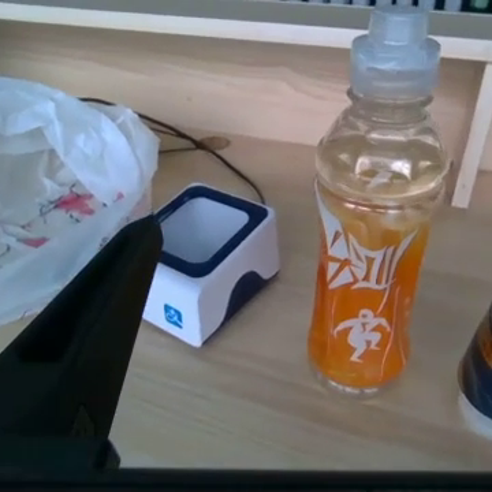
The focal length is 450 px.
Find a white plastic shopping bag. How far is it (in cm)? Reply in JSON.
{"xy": [12, 168], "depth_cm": 52.6}
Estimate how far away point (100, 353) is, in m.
0.083
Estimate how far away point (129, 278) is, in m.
0.094
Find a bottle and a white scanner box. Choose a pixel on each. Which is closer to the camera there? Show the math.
Bottle: at (380, 159), depth ~ 20.1 cm
White scanner box: at (216, 268), depth ~ 32.0 cm
Comparison: 20.1 < 32.0
Closer: bottle
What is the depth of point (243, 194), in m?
0.523
